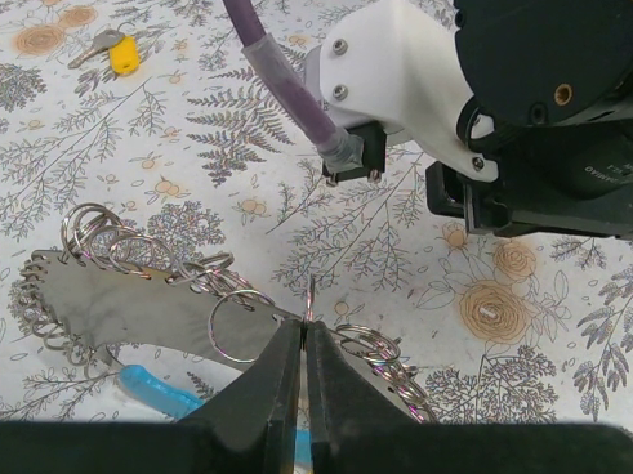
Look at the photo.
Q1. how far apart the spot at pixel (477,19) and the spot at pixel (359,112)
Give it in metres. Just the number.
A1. 0.069

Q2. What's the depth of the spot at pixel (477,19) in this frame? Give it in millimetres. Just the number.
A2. 115

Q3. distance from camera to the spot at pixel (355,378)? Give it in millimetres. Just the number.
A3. 98

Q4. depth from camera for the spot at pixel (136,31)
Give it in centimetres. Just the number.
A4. 42.8

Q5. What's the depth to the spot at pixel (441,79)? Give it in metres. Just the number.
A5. 0.186

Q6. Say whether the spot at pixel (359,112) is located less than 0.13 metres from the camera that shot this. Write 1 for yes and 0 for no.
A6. 0

